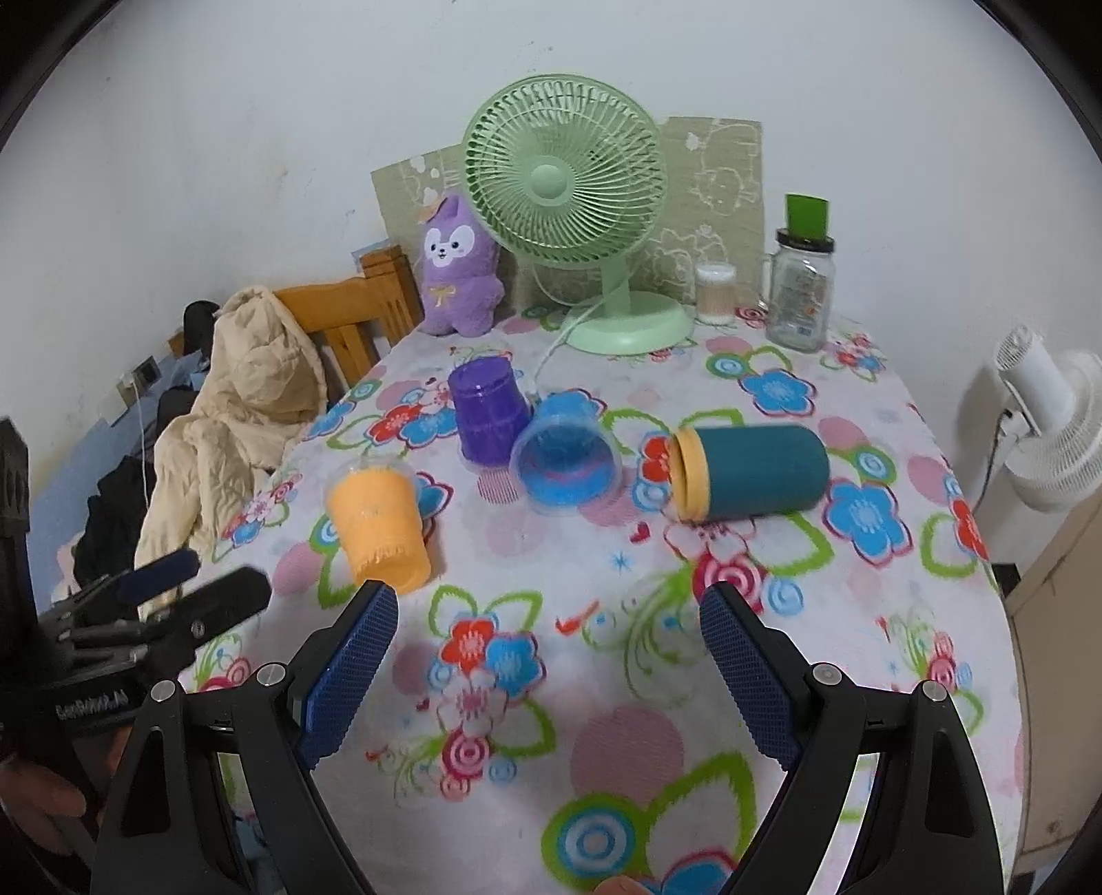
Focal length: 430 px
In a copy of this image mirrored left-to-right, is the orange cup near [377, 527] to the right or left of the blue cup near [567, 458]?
right
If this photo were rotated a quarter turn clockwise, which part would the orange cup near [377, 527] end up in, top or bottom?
top
